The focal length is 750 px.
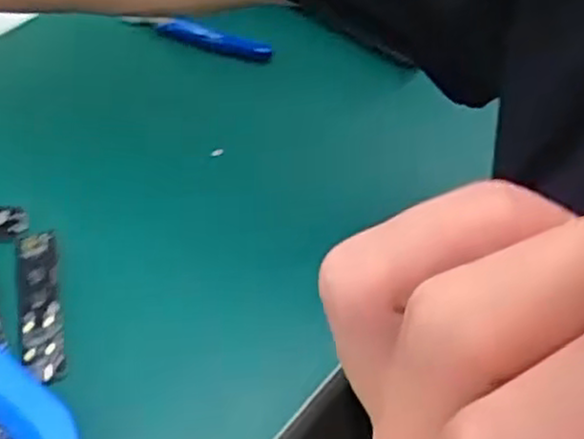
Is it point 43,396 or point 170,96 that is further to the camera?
point 170,96

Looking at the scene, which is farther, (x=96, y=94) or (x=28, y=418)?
(x=96, y=94)

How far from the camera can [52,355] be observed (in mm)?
391

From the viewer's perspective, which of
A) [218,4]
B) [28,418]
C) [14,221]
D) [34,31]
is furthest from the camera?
[34,31]

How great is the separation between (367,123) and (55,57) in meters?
0.233

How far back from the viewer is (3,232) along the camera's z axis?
43.7 centimetres

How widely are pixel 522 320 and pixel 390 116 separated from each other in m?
0.460

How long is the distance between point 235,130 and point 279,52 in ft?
0.230

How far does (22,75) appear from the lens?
0.530m

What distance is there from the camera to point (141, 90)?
0.546 m

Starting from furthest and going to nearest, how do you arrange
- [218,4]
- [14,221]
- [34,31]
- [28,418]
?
1. [34,31]
2. [14,221]
3. [218,4]
4. [28,418]

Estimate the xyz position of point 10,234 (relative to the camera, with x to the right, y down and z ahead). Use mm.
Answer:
(-166, 9, 436)

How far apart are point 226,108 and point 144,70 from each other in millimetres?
66

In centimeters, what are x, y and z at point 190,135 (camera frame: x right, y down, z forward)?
(-7.7, -6.4, 56.4)

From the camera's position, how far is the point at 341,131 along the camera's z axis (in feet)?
1.839

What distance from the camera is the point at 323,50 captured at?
527 millimetres

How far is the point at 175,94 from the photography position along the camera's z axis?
0.550 m

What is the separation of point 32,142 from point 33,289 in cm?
17.0

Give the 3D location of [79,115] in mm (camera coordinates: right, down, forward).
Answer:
(-158, -77, 547)

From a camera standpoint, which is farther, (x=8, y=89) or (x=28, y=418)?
(x=8, y=89)

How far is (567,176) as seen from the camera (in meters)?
0.333

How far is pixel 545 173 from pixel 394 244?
0.240 meters

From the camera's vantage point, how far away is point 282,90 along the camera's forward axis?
550 millimetres
